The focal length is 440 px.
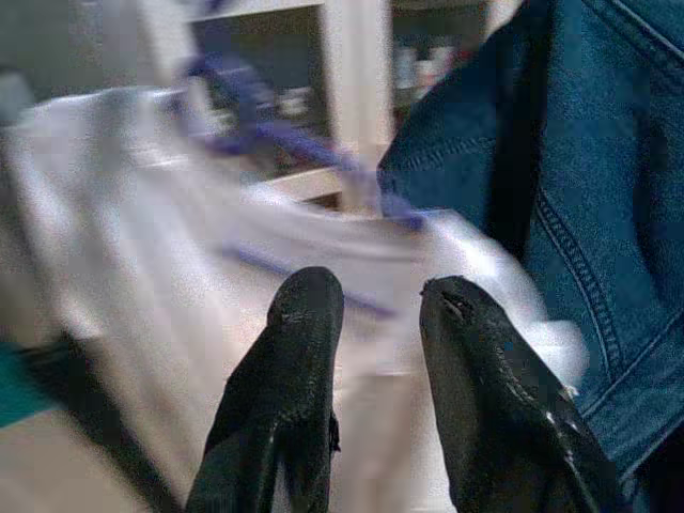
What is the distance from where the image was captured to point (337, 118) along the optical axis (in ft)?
2.849

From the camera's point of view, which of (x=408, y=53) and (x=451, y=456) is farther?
(x=408, y=53)

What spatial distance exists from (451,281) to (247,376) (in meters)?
0.043

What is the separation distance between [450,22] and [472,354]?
94.6cm

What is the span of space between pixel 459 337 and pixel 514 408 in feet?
0.054

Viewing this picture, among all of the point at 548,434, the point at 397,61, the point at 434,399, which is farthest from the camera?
the point at 397,61

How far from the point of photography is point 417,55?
2.839ft

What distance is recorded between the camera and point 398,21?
84.1cm

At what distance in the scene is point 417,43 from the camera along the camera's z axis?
33.82 inches

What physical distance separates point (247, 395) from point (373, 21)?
35.32 inches

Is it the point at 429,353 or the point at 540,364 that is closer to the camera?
the point at 540,364

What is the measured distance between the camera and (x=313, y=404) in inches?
2.40

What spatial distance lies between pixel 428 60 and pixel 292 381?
92.6 cm

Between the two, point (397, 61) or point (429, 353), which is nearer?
point (429, 353)

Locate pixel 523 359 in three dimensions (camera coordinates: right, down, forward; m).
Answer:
(0.027, 0.016, 0.066)

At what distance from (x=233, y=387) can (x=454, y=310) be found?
4.1 centimetres

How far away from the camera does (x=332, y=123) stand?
2.862 ft

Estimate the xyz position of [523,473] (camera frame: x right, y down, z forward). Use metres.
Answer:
(0.025, 0.030, 0.060)

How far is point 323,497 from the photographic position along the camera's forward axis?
70 millimetres

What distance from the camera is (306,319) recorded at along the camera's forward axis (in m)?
0.075

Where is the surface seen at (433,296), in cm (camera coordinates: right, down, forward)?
(1.8, 0.8, 9.0)

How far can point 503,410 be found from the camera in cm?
6.1

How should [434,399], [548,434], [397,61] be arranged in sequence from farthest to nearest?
[397,61] → [434,399] → [548,434]
